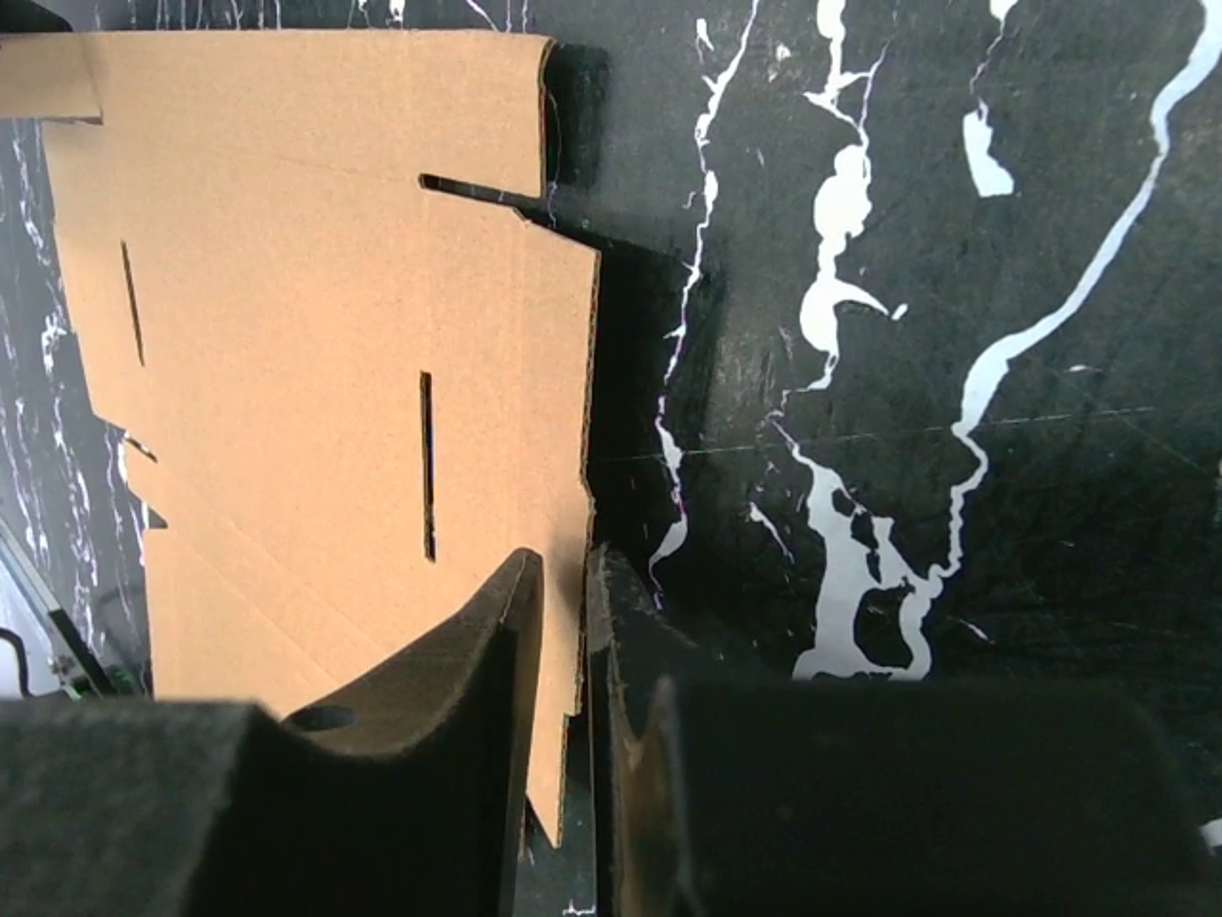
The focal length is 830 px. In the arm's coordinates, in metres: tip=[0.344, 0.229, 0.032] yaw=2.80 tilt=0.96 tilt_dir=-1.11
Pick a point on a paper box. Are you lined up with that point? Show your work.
Paper box: at (310, 323)
Going straight down, the gripper lands at: (625, 541)
Offset right in the picture ~ -0.111 m
Offset up in the picture ~ 0.035 m
Picture right, in the arm's axes = (cos(yaw), sin(yaw)) = (cos(2.80), sin(2.80)) = (-0.942, 0.335)
Picture up, in the arm's axes = (-sin(yaw), cos(yaw)) = (-0.335, -0.942)
Move = offset right * picture right + offset up * picture up = -0.111 * (-0.942, 0.335) + 0.035 * (-0.335, -0.942) = (0.093, -0.070) m
Target = tip + move = (0.344, 0.229) + (0.093, -0.070) = (0.437, 0.159) m
Distance to move = sqrt(0.093**2 + (-0.070)**2) = 0.116 m
Lined up (within 0.02 m)? 0.116 >= 0.02, so no
